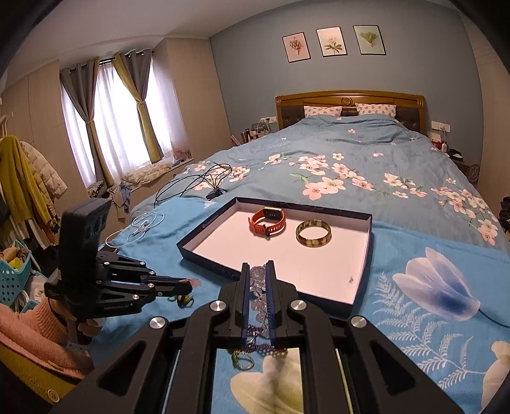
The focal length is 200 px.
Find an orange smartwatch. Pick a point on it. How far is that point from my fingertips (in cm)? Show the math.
Where the fingertips would meet: pixel (257, 274), depth ~ 12.9 cm
Orange smartwatch: pixel (268, 213), depth ~ 38.9 cm
Forward = object depth - fingertip depth = 38.9 - 12.9 = 26.0 cm
Right of the fingertips ~ 2.3 cm
Down from the fingertips ~ -5.1 cm
Straight-line distance = sqrt(forward**2 + right**2 + down**2) = sqrt(26.0**2 + 2.3**2 + (-5.1)**2) = 26.6 cm
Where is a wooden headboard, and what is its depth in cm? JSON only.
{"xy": [289, 105], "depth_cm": 207.1}
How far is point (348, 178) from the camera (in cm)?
64.2
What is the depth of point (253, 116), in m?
2.533
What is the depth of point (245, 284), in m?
0.098
